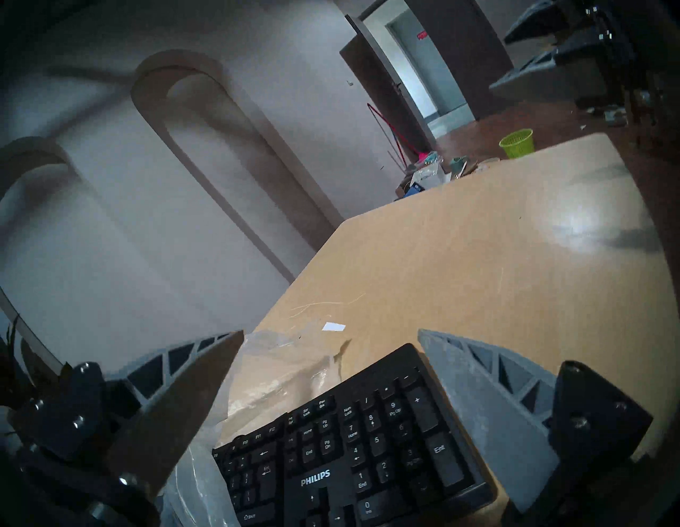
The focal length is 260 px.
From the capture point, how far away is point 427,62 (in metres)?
4.717

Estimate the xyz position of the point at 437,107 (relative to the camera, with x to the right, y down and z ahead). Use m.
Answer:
(2.220, -3.358, 5.244)

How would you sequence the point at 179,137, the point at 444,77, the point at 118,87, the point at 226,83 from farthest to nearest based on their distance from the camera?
the point at 444,77
the point at 226,83
the point at 179,137
the point at 118,87

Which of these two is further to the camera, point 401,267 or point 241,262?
point 241,262

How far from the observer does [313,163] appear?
2153 millimetres

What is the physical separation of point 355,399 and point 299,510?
0.096 metres

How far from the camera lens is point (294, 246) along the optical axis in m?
2.132

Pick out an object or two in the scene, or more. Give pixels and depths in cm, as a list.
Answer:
- keyboard (367,449): 17.5 cm
- small white scrap (333,327): 35.8 cm

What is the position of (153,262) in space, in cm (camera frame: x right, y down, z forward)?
(-109.8, 0.7, 145.9)

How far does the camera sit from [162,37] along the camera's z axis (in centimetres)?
143.3

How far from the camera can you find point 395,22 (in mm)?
4433

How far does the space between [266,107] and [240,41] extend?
0.663 m

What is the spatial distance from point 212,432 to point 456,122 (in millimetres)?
5004

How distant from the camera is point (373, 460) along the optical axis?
16.6cm

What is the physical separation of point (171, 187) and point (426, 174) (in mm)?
1797

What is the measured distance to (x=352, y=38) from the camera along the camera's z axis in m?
3.190

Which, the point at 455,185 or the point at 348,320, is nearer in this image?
the point at 348,320

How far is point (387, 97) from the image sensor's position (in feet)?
10.656
